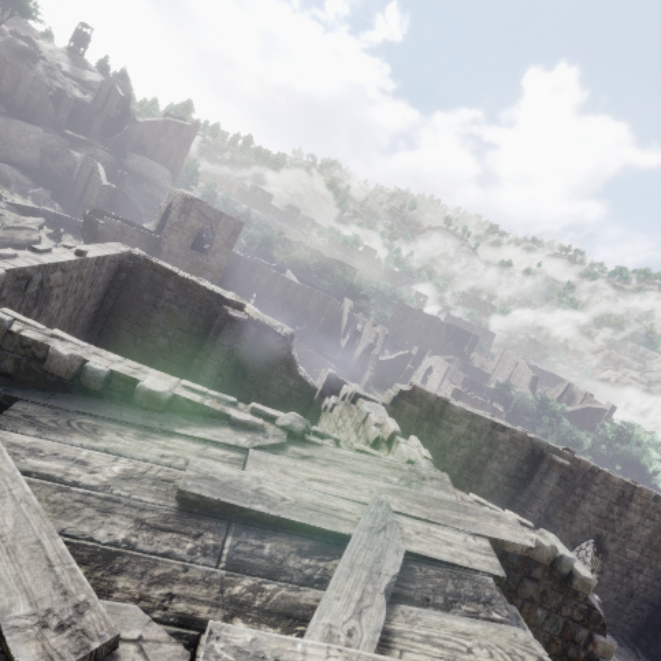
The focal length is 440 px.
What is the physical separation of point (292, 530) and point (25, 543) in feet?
9.46

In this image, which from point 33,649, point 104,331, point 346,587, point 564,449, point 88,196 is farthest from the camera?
point 88,196

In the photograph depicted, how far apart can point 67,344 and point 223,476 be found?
3.48 meters

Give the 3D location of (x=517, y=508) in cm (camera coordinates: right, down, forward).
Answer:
(803, 755, 1961)

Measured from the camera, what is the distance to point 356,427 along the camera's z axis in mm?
12932

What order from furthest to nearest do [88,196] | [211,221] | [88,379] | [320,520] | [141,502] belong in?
[88,196], [211,221], [88,379], [320,520], [141,502]

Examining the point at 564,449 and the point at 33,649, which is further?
the point at 564,449

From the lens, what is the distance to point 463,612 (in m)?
5.43

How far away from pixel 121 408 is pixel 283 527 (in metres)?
3.22

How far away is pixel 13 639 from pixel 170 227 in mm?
37212

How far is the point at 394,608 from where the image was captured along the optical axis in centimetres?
517

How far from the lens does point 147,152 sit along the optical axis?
71666 millimetres

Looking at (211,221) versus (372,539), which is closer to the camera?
(372,539)

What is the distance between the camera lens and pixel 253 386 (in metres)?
17.3

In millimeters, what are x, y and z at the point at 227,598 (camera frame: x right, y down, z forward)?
(-1060, 2736, 4731)

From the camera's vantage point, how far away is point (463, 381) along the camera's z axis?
69.9 metres

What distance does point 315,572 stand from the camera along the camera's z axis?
5.33 m

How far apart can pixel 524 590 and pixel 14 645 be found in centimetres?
856

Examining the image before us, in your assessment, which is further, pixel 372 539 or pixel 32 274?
pixel 32 274

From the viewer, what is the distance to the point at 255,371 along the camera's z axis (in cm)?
1719

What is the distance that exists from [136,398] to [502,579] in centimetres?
585

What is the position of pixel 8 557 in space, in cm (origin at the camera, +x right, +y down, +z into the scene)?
(-297, 208, 418)

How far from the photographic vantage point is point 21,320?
23.0ft
